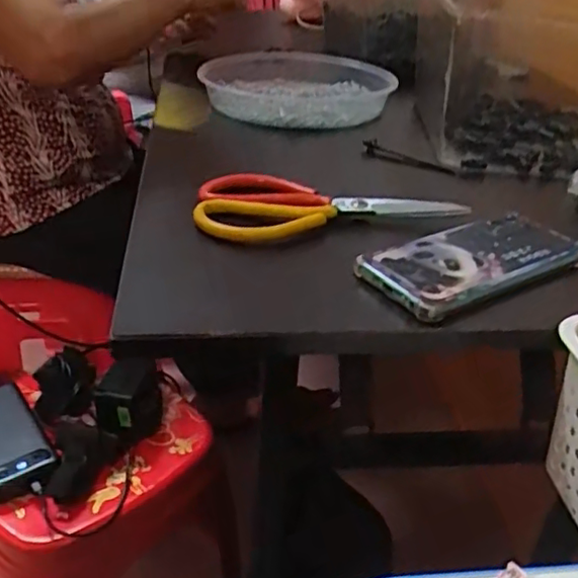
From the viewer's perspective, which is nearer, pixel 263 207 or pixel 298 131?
pixel 263 207

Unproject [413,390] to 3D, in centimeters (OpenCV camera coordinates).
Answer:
(12.1, 9.8, 61.9)

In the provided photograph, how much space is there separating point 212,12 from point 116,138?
0.255m

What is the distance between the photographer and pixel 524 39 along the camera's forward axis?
1142 mm

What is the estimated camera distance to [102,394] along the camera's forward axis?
70.0 centimetres

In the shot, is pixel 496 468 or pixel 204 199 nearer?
pixel 204 199

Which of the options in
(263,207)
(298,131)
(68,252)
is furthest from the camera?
(68,252)

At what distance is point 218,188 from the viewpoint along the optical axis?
1.772ft

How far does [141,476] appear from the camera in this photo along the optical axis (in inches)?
26.67

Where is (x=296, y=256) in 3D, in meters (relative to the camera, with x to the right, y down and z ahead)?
(0.006, -0.026, 0.508)

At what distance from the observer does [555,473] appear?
421 mm

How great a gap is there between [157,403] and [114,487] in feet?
0.323

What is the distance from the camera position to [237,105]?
816 mm

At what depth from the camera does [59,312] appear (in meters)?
1.047

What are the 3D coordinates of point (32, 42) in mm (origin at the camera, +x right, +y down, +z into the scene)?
(-334, -322, 836)

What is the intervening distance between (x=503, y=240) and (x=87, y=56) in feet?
2.124

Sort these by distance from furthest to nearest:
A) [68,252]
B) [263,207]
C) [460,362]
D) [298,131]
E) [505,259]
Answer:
[68,252] → [298,131] → [460,362] → [263,207] → [505,259]

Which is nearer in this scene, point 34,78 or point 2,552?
point 2,552

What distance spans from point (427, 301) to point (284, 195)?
0.171 meters

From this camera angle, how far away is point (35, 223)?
0.900 metres

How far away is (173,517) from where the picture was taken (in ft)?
2.133

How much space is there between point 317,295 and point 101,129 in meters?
0.590

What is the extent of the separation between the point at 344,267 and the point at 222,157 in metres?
0.289
